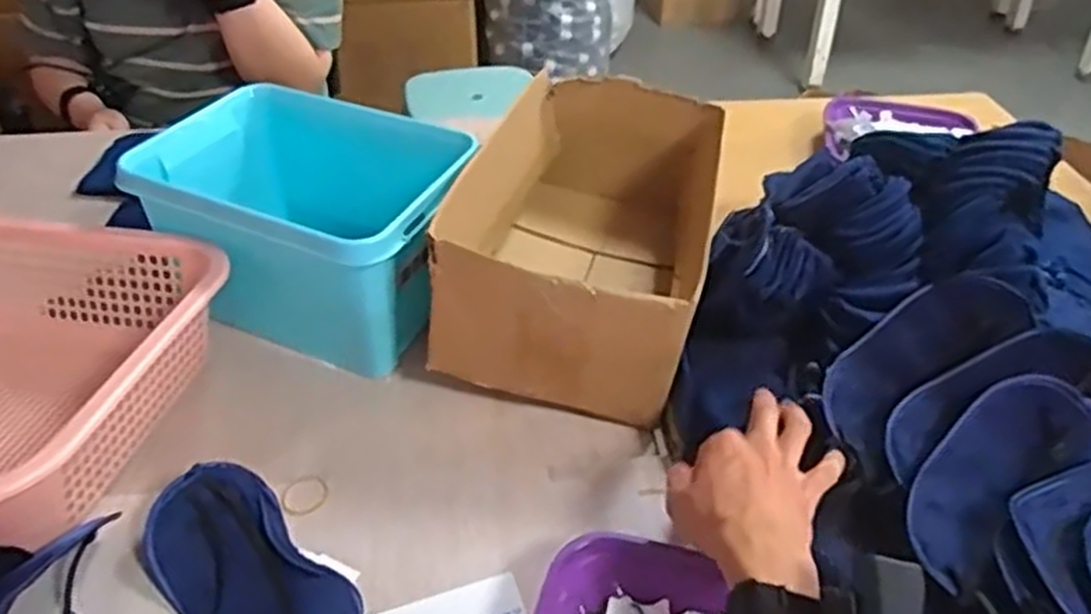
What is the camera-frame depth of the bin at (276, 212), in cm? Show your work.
Opposite edges: (115, 169), (428, 258)
Real size parallel to the image plane ≈ 29.8 cm
Size in pixels = √((428 − 115)² + (258 − 169)²) = 325 px
Focal length ≈ 840 px
Distance from the camera = focal length × real size / size in pixels = 840 × 29.8 / 325 = 77.0 cm
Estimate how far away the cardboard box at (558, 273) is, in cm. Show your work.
Opposite edges: (616, 77), (533, 403)
Real size parallel to the image plane ≈ 31.2 cm
Size in pixels = √((616 − 533)² + (403 − 77)²) = 336 px
Distance from the camera = focal length × real size / size in pixels = 840 × 31.2 / 336 = 78.0 cm
